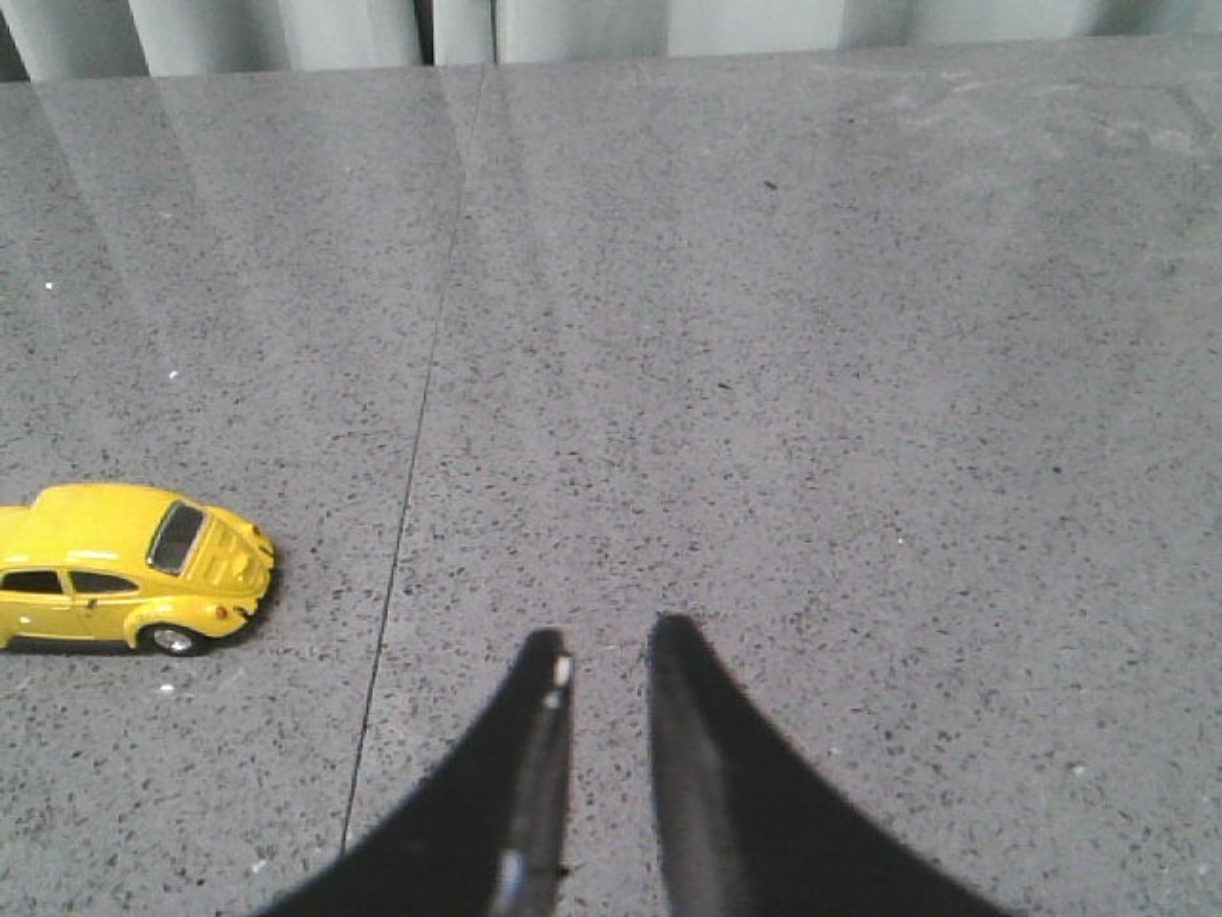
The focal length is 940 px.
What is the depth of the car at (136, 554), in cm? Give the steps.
Physical span ≈ 5.0 cm
Edges: (132, 648), (139, 486)
Apparent span = sqrt((139 - 132)^2 + (648 - 486)^2) = 162 px
Distance = focal length * physical span / apparent span = 940 * 5.0 / 162 = 29.0 cm
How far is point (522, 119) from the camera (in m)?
0.581
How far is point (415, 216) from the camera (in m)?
0.497
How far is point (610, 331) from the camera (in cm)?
41.6
